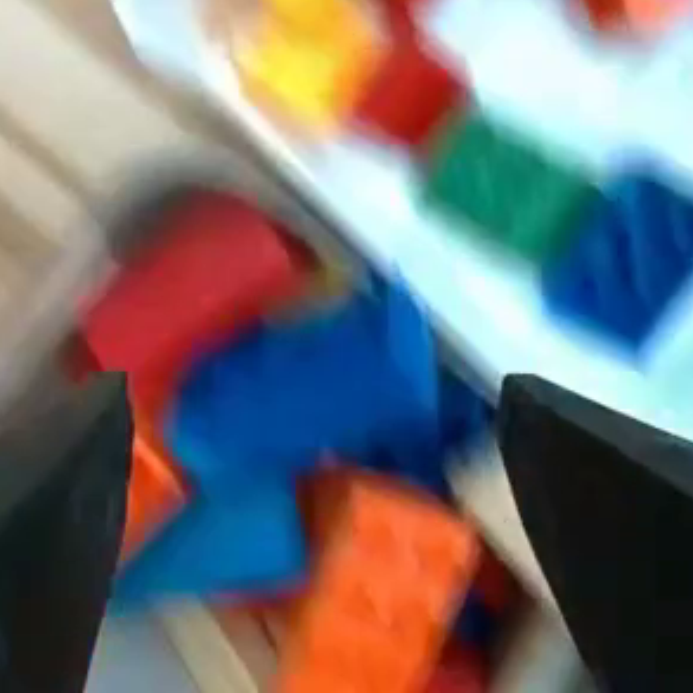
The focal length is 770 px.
From the camera's view, which side of the blue brick at <651, 232> should you push, left or right, to slide it toward the long blue block at <320, 384>?
A) left
B) right
Answer: B
Suppose the long blue block at <320, 384> got nudged directly toward the blue brick at <651, 232>. Would it move to the right or left in the image?
A) right
B) left
Answer: A
Sweeping a ruler's edge top-to-bottom across the picture, which object does it meet first, the blue brick at <651, 232> or the long blue block at <320, 384>?
A) the blue brick
B) the long blue block
Answer: A
